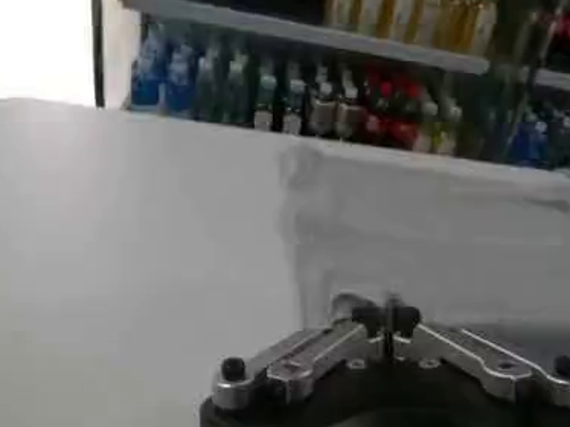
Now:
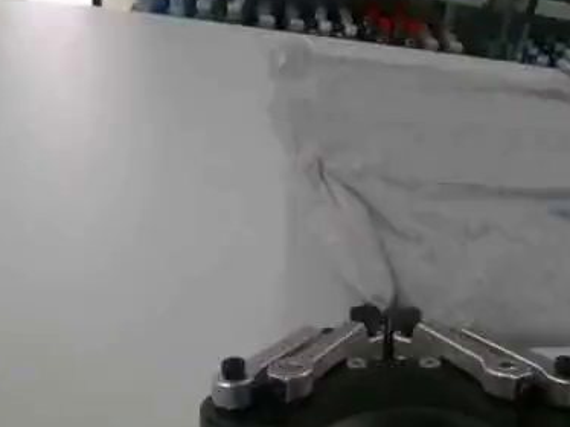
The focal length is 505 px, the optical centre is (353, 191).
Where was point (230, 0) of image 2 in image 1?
[233, 61]
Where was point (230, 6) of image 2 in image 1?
[233, 67]
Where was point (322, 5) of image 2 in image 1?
[323, 66]
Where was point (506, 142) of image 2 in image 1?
[517, 280]
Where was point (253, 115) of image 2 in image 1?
[257, 253]
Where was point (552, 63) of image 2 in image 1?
[550, 130]
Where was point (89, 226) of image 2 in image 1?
out of view
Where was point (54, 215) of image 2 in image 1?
[39, 414]
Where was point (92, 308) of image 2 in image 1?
out of view
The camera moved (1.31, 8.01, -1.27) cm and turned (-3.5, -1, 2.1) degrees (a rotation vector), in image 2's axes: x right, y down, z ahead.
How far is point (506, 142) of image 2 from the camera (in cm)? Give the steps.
In image 1: (517, 280)
Lens distortion: small
Corrected for the turn = (517, 280) rotated by (3.5, 1, -2.1) degrees = (528, 243)
Parallax in y = 243 − 142 = 101 px
Pixels from centre = 243 − 191 = 52 px
Depth = (focal length × move down − pixels from centre × move ahead) / parallax = (505 × 8.01 − 52 × (-1.27)) / 101 = (4045.05 − (-66.04)) / 101 = 4111.09 / 101 = 40.7 cm
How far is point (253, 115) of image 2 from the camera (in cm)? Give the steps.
In image 1: (257, 253)
Lens distortion: small
Corrected for the turn = (257, 253) rotated by (3.5, 1, -2.1) degrees = (268, 225)
Parallax in y = 225 − 115 = 110 px
Pixels from centre = 225 − 191 = 34 px
Depth = (focal length × move down − pixels from centre × move ahead) / parallax = (505 × 8.01 − 34 × (-1.27)) / 110 = (4045.05 − (-43.18)) / 110 = 4088.23 / 110 = 37.2 cm
